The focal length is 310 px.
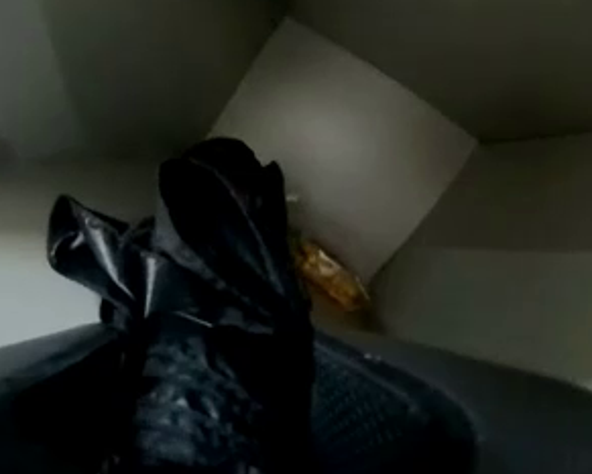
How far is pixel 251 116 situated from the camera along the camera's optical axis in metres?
0.363

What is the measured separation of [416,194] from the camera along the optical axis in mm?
365

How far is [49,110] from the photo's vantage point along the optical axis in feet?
0.440

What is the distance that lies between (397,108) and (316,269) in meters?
0.204

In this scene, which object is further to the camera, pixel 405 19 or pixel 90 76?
pixel 405 19

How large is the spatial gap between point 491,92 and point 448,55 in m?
0.045

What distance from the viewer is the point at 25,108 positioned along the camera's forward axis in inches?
4.62

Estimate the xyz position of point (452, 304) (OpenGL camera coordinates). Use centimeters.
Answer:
(11.5, -5.1, -23.0)

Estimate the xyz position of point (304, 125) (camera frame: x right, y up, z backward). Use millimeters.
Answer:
(14, 133, -359)

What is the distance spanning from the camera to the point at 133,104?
0.663 ft

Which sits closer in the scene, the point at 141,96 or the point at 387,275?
the point at 141,96

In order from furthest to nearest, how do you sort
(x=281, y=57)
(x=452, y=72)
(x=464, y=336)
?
(x=281, y=57) > (x=452, y=72) > (x=464, y=336)

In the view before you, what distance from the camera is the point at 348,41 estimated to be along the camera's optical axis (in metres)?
0.296

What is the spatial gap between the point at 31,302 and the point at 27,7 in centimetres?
13.9

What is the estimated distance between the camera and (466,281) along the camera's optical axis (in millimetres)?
231

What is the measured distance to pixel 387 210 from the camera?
14.70 inches

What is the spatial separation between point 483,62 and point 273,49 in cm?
24.6

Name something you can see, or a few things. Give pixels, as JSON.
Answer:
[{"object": "umbrella", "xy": [214, 273]}]
